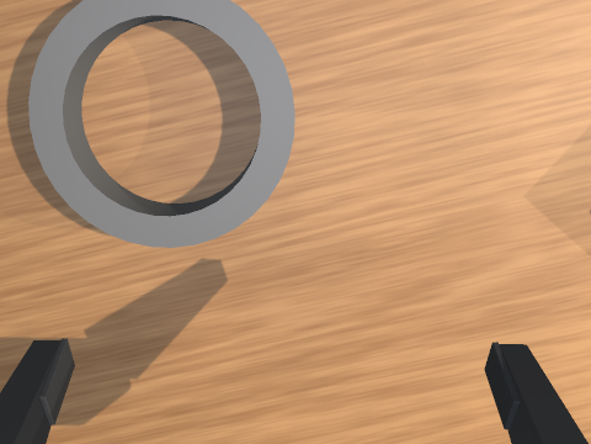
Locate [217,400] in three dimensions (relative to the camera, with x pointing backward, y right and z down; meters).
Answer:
(-0.293, -0.037, 0.084)

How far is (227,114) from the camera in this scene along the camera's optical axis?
0.858ft

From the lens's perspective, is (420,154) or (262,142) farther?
(420,154)

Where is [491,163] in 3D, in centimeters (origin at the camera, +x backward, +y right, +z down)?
(-27.0, 8.4, -2.5)

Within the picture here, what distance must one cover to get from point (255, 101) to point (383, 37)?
0.191ft

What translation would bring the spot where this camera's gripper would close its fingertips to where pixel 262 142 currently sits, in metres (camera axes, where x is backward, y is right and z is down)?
(-0.082, -0.008, -0.064)

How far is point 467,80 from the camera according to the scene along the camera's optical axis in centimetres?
26.1

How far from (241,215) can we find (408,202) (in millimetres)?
75

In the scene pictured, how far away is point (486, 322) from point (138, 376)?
0.162 m

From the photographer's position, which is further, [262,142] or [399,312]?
[399,312]

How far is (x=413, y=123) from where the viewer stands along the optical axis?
265mm

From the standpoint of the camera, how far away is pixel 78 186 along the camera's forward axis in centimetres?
24.3

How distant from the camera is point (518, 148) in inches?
10.58

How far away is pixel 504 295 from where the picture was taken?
0.284m

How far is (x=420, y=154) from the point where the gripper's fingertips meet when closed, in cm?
13.8

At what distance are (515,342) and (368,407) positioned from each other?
7.4 cm

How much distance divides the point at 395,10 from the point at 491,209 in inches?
3.69

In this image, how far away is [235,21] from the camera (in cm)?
23.0

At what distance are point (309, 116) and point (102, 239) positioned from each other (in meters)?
0.105

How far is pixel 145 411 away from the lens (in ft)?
0.961

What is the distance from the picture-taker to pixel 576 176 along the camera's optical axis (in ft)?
0.894

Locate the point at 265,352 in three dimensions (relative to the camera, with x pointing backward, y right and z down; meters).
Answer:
(-0.287, -0.014, 0.060)
